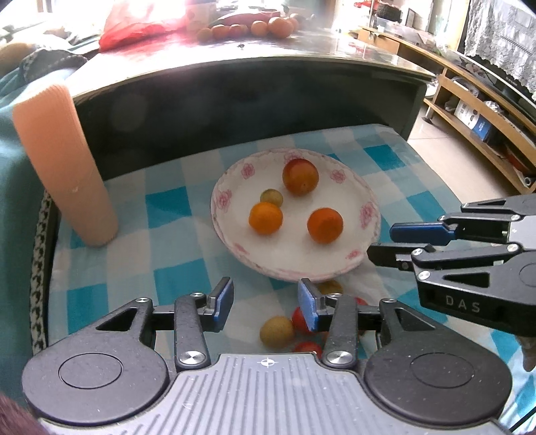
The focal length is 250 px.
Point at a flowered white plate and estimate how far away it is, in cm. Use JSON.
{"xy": [285, 256], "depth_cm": 24.9}
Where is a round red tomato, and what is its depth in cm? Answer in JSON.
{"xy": [308, 346], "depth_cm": 18.4}
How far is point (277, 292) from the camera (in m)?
0.233
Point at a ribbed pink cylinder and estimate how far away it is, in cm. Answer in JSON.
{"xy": [79, 192], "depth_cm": 18.2}
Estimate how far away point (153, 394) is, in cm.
4.2
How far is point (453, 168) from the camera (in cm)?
88.0
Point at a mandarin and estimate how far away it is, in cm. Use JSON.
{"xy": [324, 222], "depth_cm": 23.8}
